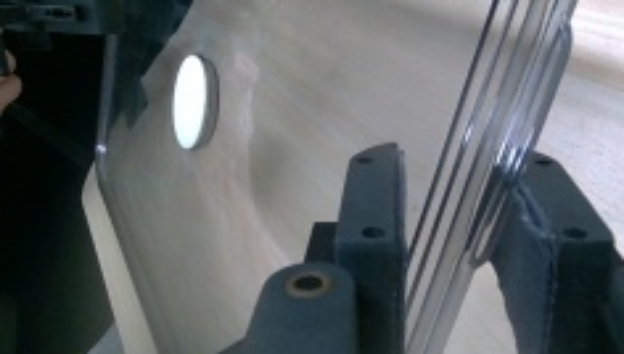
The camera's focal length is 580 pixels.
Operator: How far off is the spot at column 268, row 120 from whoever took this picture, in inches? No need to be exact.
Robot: 10 inches.
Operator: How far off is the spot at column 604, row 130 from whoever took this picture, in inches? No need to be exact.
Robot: 5 inches.
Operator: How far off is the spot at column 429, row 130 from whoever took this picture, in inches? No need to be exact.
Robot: 7 inches.
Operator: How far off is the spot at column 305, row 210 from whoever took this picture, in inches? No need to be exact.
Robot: 8 inches.
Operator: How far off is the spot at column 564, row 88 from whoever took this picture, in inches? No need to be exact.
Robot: 6 inches.
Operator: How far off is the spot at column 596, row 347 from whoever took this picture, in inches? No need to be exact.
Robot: 3 inches.
